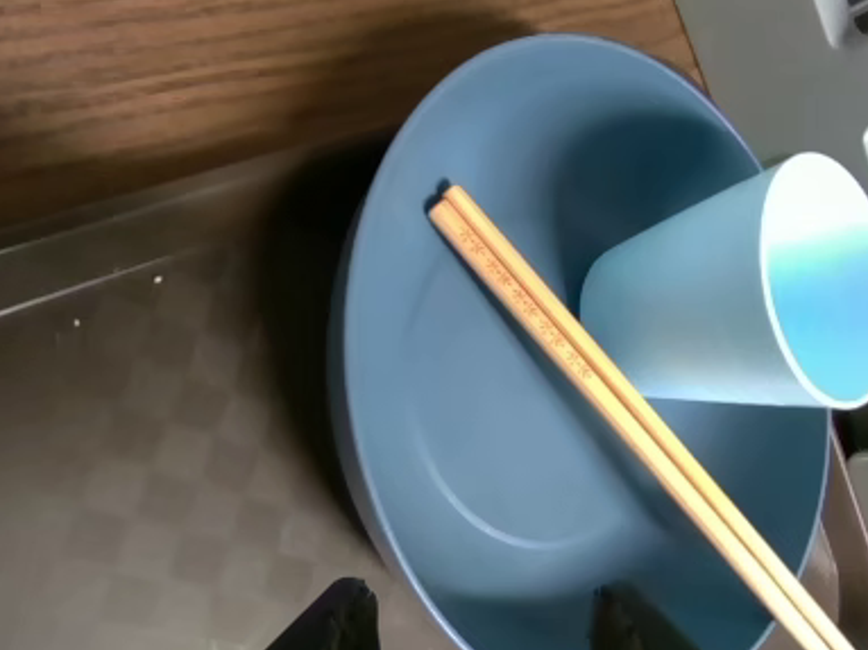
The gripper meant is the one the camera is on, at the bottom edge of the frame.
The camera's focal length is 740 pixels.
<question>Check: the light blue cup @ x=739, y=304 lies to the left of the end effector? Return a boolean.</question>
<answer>false</answer>
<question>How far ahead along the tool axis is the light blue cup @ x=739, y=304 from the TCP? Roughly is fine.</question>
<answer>approx. 12cm</answer>
